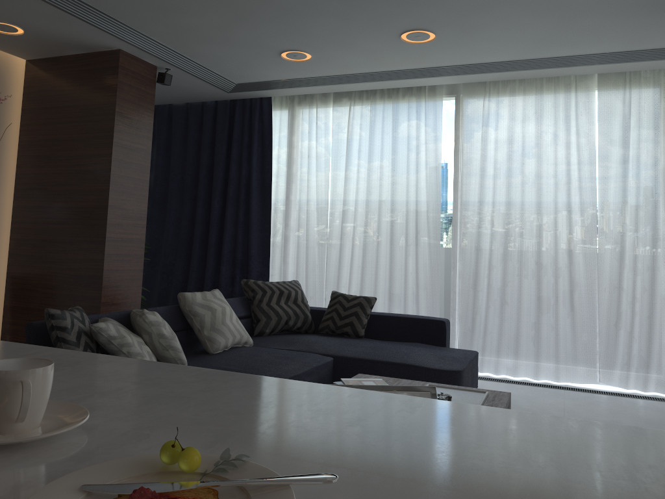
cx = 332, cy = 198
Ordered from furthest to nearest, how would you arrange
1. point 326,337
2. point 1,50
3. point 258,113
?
point 258,113 → point 1,50 → point 326,337

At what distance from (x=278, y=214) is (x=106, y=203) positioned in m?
1.83

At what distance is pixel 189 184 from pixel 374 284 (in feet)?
7.52

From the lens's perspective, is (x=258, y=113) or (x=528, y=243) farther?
(x=258, y=113)

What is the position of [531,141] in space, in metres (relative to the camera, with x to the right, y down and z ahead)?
(1.73, -0.50, 4.99)

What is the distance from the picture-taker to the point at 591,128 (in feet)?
15.6

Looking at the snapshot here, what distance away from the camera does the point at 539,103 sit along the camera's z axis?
4915mm

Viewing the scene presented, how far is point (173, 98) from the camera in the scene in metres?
6.11

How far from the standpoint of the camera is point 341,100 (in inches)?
225

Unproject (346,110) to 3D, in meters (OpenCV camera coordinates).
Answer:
(0.14, -0.87, 5.69)

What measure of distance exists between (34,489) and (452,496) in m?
0.42

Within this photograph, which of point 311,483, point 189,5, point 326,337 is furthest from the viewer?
point 326,337

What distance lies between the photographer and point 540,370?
4723 mm

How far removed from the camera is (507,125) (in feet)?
16.5

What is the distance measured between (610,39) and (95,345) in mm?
3810

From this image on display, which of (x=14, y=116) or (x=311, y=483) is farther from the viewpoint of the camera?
(x=14, y=116)

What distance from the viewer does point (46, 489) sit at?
532 mm

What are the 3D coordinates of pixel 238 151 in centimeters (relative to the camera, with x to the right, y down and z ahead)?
(-99, -49, 602)

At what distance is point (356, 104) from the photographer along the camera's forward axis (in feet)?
18.5

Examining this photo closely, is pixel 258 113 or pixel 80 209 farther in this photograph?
pixel 258 113

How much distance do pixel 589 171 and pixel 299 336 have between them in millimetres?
2723

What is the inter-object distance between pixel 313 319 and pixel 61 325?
8.33 feet

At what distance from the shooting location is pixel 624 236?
4563 mm
